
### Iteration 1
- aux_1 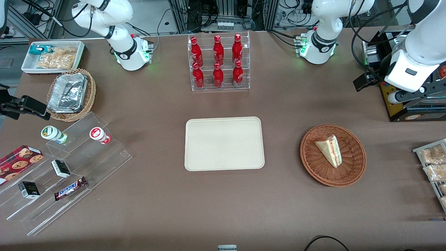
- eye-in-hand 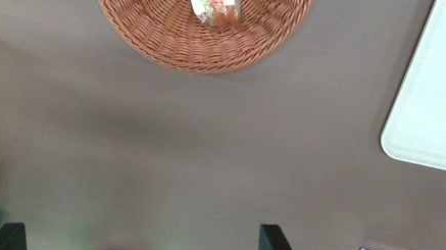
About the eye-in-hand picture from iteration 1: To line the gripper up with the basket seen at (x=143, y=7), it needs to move 0.03 m left.

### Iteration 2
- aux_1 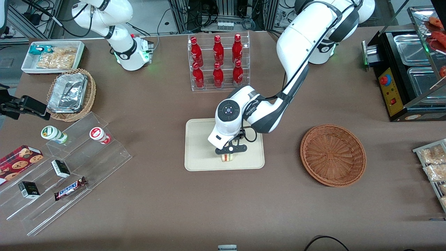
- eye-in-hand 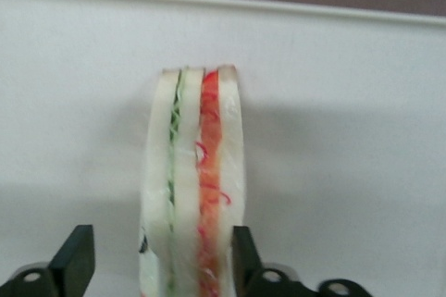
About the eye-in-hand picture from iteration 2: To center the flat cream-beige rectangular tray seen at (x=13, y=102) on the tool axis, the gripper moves 0.10 m left and 0.06 m up.
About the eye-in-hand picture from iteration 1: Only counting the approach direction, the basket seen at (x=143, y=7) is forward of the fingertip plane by 0.42 m.
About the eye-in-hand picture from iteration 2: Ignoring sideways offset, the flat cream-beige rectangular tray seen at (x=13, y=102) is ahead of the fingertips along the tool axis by 0.07 m.
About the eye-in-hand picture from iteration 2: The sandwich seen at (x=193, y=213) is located 0.02 m from the end effector's fingertips.
